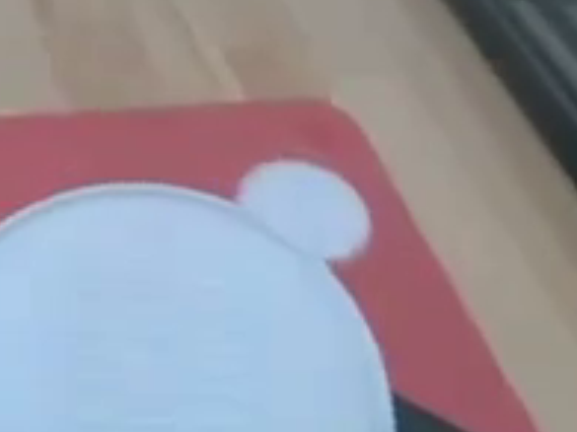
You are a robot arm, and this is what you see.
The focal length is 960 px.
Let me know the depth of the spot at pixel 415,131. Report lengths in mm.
504
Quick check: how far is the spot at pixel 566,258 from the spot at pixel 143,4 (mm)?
241
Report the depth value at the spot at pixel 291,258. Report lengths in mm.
105
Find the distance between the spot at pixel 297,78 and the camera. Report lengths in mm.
505
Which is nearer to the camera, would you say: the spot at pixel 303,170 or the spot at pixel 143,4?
spot at pixel 303,170
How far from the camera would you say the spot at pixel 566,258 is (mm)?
475
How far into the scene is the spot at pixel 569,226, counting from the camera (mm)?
492
